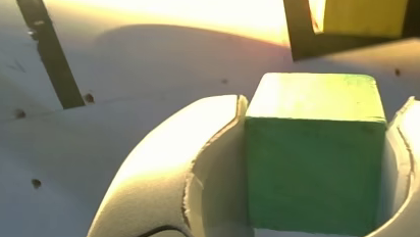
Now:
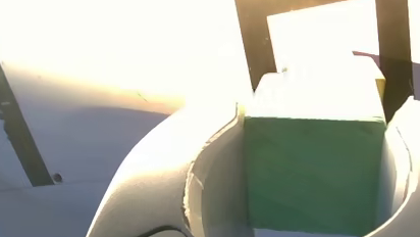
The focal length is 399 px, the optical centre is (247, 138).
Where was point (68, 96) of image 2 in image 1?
[103, 12]
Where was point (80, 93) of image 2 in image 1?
[114, 8]
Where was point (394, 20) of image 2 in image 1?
out of view
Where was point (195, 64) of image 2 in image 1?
out of view
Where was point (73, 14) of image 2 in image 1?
out of view
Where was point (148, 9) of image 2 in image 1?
out of view
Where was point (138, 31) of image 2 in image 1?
out of view
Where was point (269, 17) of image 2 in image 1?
out of view
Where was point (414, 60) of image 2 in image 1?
out of view
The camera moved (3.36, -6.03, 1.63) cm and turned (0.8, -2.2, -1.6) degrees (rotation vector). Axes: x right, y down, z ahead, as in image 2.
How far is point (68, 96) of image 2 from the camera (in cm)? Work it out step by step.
In image 1: (103, 12)
Lens distortion: small
With the camera's turn undone = (103, 12) rotated by (-0.8, 2.2, 1.6) degrees = (124, 16)
Parallax in y = 16 - 96 = -80 px
Pixels from centre = 16 - 138 = -122 px
Depth = (focal length * move down - pixels from centre * move ahead) / parallax = (399 * (-6.03) - (-122) * 1.63) / (-80) = (-2405.97 - (-198.86)) / (-80) = -2207.11 / (-80) = 27.6 cm
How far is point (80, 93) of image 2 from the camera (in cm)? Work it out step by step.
In image 1: (114, 8)
Lens distortion: small
With the camera's turn undone = (114, 8) rotated by (-0.8, 2.2, 1.6) degrees = (135, 12)
Parallax in y = 12 - 93 = -81 px
Pixels from centre = 12 - 138 = -126 px
Depth = (focal length * move down - pixels from centre * move ahead) / parallax = (399 * (-6.03) - (-126) * 1.63) / (-81) = (-2405.97 - (-205.38)) / (-81) = -2200.59 / (-81) = 27.2 cm
